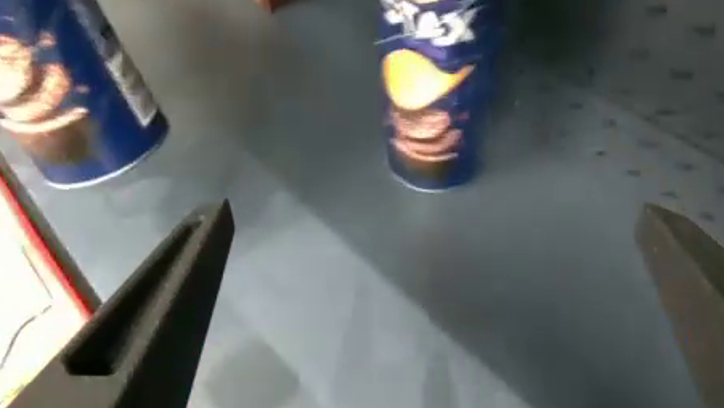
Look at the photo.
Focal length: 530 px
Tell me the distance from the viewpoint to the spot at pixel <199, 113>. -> About 16.6 inches from the camera.
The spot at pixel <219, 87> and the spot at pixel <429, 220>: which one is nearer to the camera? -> the spot at pixel <429, 220>
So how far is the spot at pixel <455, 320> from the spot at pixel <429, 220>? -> Somewhere around 2.8 inches.
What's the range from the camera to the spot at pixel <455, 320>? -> 11.6 inches, roughly.
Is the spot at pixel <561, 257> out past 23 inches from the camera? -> no
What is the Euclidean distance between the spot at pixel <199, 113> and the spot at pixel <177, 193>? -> Best guess: 3.2 inches.
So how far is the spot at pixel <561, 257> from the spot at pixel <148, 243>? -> Around 10.3 inches.
